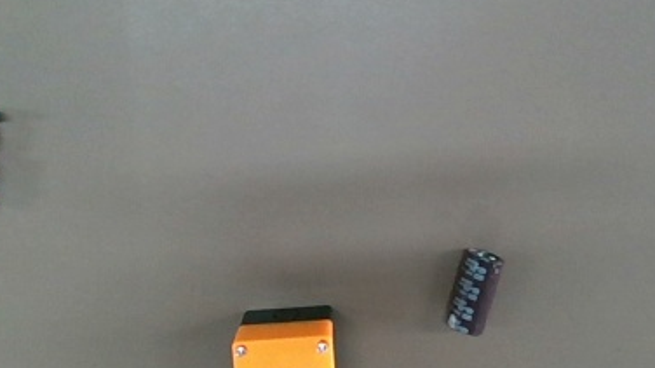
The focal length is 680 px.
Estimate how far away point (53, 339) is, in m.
0.544
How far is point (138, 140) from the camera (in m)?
0.521
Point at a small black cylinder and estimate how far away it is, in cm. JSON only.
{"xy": [481, 267], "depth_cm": 51.6}
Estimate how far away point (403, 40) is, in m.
0.512
